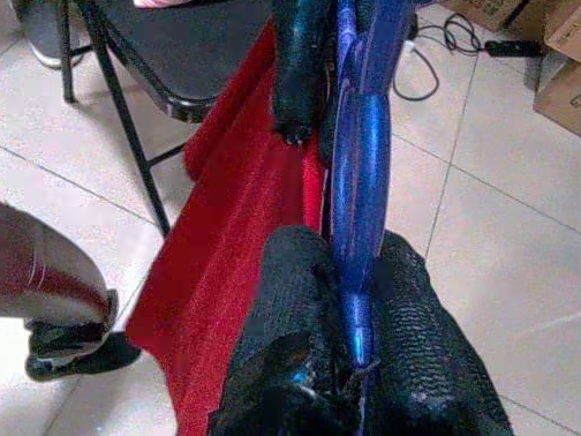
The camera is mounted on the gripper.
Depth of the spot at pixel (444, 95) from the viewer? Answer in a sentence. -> The spot at pixel (444, 95) is at a depth of 1.31 meters.
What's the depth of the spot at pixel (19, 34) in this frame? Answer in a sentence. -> Relative to the camera, the spot at pixel (19, 34) sits at a depth of 1.10 meters.
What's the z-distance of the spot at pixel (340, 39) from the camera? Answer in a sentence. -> The depth of the spot at pixel (340, 39) is 0.12 meters.
